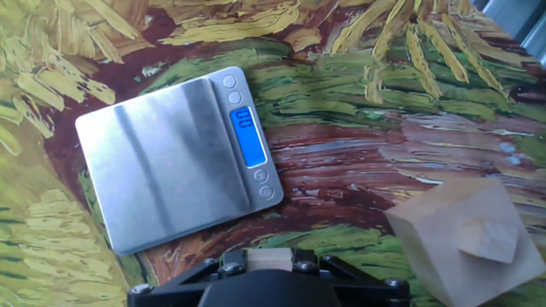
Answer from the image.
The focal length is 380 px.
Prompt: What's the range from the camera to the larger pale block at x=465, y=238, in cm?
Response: 21 cm

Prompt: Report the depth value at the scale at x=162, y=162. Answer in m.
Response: 0.27 m

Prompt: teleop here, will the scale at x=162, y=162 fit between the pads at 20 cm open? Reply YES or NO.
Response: YES

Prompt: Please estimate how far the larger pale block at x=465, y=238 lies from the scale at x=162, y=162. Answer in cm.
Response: 20 cm

